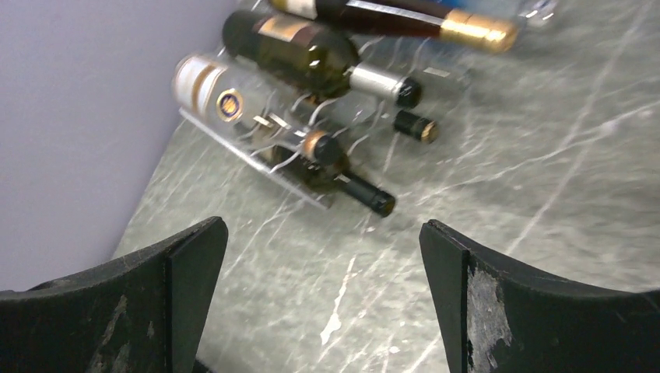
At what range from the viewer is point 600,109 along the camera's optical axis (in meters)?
0.36

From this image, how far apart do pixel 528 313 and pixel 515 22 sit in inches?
19.47

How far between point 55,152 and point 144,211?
0.582 ft

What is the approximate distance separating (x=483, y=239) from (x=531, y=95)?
18.5 cm

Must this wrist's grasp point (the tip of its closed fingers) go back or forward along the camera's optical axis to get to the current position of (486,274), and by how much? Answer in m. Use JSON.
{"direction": "back", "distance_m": 0.064}

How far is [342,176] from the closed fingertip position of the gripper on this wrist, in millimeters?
269

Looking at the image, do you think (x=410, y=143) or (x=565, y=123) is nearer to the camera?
(x=565, y=123)

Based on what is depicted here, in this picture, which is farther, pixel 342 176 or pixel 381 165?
pixel 381 165

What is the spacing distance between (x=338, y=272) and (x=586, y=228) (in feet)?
0.90

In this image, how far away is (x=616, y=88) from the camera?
364 mm

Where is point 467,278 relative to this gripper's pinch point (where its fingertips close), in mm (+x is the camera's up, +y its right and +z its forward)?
(-8, 44, -52)

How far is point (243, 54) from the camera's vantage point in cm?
42.6

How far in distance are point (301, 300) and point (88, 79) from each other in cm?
55.4

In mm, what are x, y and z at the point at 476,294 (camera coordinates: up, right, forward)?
(-30, 38, 91)

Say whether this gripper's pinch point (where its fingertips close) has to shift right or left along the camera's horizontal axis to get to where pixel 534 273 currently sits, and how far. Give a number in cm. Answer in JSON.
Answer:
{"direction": "right", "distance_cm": 5.6}

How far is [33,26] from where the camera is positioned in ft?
1.75

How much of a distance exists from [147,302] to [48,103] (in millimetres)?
667

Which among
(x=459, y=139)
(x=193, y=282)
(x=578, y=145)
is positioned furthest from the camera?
(x=459, y=139)

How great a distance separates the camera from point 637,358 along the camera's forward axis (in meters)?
0.05

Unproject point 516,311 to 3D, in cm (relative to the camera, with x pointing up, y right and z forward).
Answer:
(-2.7, 3.8, 7.0)

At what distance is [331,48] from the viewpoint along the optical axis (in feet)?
1.14

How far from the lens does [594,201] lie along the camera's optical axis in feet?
1.10

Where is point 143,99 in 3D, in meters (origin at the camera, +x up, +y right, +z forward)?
(0.175, -0.396, 0.690)

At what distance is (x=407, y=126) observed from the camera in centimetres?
39.6

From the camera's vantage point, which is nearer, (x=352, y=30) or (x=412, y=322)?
(x=412, y=322)

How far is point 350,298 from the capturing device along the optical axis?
416 millimetres

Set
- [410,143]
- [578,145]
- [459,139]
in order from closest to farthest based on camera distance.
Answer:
[578,145]
[459,139]
[410,143]
